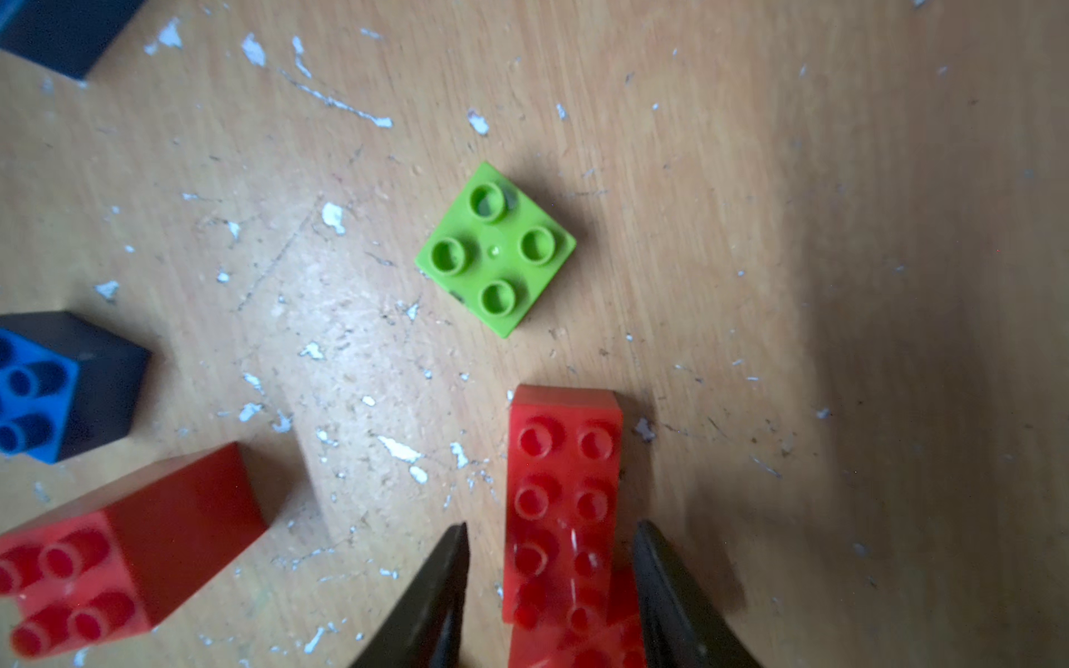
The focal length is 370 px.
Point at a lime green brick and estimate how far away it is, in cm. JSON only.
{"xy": [495, 251], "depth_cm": 9.5}
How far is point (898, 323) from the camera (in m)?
0.113
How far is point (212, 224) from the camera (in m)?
0.115
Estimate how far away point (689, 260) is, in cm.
11.2
